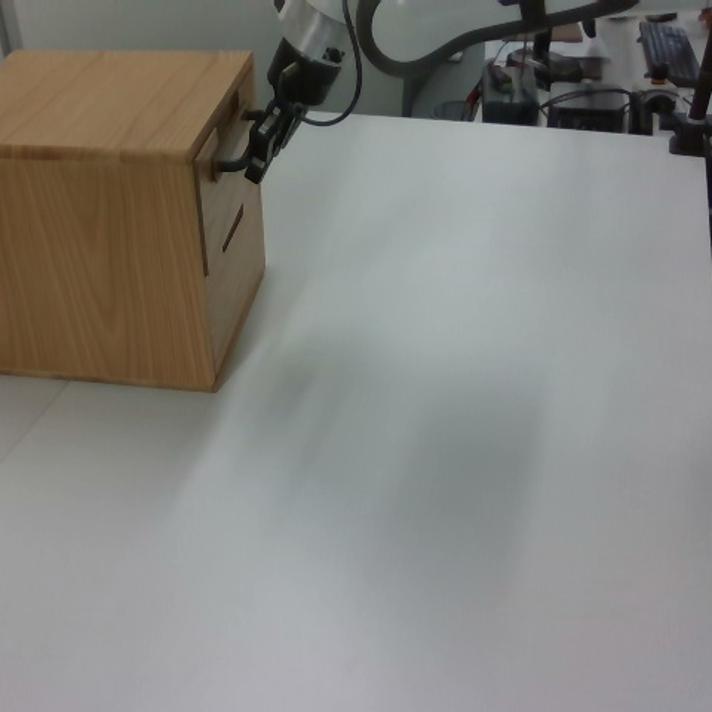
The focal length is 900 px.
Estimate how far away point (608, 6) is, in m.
0.811
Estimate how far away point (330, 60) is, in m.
0.984
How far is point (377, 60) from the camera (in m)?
0.886
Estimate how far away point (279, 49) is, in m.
1.013
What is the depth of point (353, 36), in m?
0.972
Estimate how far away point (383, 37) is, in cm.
85.8
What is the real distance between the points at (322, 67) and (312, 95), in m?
0.032
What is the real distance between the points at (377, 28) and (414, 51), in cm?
4.1
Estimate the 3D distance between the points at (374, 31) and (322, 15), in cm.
11.2
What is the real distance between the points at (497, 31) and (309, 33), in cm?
21.4
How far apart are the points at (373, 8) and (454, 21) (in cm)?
7.8
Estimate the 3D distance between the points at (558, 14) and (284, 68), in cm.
30.4
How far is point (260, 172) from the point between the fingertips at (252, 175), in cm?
1.8
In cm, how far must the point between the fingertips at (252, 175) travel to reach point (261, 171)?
2.1
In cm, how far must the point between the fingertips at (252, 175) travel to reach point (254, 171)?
2.1
